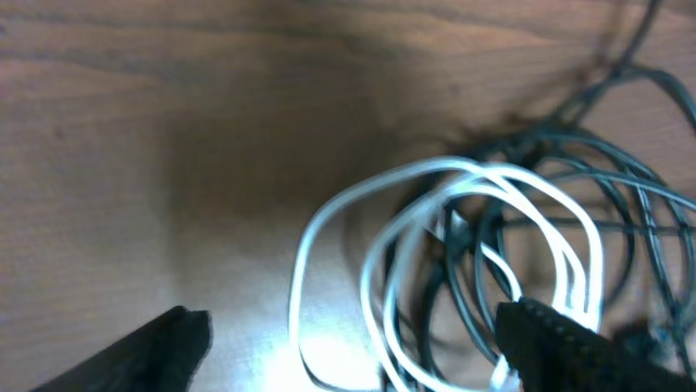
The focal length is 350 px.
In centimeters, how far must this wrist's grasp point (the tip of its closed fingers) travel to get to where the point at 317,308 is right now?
6.2

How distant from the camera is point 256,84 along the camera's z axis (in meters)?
0.15

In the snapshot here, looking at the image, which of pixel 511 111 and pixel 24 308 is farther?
pixel 511 111

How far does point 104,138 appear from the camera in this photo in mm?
139

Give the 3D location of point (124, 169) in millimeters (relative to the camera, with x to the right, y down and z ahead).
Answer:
(-91, -11, 140)

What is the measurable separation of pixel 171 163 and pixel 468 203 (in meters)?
0.13

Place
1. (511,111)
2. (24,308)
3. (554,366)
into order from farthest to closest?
(511,111) → (24,308) → (554,366)

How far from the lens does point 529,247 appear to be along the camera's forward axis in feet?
0.57

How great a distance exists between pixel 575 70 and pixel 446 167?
8.9 centimetres

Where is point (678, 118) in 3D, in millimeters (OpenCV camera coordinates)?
(177, -42, 189)

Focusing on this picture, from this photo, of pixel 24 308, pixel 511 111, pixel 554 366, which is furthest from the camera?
pixel 511 111

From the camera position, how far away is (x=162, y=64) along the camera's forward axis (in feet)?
0.47

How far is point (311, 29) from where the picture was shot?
0.505 ft

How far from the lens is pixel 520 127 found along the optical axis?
172 millimetres

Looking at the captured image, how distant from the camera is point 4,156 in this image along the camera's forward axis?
133 mm

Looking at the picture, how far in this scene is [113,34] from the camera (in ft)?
0.46

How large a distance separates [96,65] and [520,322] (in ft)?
0.57

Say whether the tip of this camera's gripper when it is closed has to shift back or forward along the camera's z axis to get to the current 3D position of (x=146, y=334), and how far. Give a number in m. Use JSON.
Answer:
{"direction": "back", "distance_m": 0.022}

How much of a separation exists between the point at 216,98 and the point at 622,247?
0.21 m

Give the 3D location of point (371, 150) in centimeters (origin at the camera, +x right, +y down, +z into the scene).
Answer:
(0.9, -2.1, 15.9)

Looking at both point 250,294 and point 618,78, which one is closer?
point 250,294

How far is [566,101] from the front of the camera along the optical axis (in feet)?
0.58

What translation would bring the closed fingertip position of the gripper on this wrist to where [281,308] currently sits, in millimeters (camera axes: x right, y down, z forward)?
(-29, 14, 56)

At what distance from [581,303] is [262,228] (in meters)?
0.16

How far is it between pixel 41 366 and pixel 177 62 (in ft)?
0.43

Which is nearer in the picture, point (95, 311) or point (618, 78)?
point (95, 311)

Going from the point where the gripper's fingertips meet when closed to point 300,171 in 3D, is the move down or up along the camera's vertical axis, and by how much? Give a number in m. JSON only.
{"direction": "up", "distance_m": 0.045}
